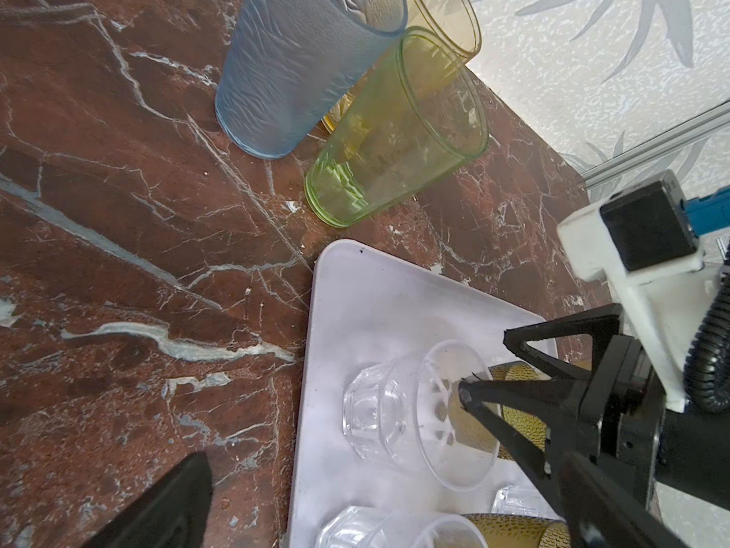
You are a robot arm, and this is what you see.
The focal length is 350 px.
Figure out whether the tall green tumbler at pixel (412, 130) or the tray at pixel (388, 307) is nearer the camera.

tall green tumbler

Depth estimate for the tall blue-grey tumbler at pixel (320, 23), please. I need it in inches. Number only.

6.9

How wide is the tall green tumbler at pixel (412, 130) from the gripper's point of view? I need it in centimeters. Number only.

7.1

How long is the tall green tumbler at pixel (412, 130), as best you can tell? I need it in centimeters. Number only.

15.1

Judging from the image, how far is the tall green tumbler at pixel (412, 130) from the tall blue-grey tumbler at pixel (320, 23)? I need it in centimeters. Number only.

6.8

